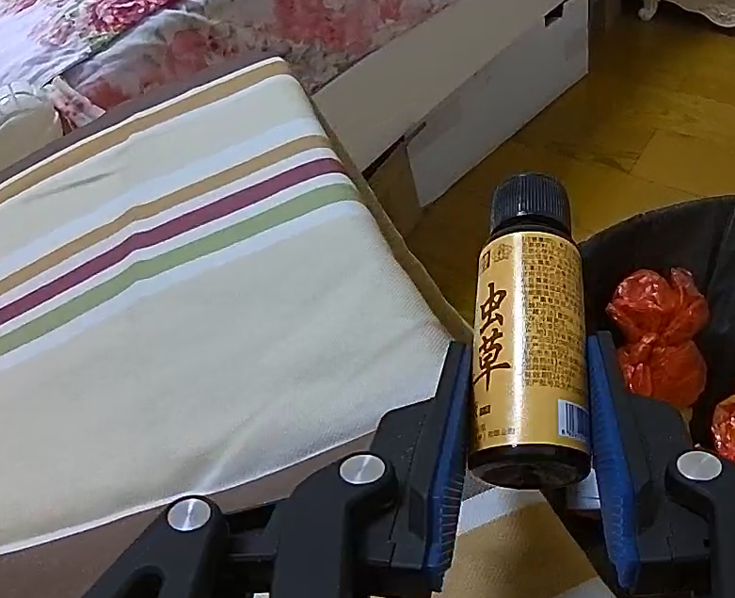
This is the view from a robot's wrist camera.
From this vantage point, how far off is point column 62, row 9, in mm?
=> Approximately 516 mm.
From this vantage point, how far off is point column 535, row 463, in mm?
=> Approximately 97 mm.
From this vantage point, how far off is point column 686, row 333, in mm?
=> Approximately 248 mm.
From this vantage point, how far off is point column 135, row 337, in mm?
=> Approximately 202 mm.
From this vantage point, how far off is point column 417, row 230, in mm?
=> Approximately 1110 mm.
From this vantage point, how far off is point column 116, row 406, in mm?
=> Approximately 184 mm.
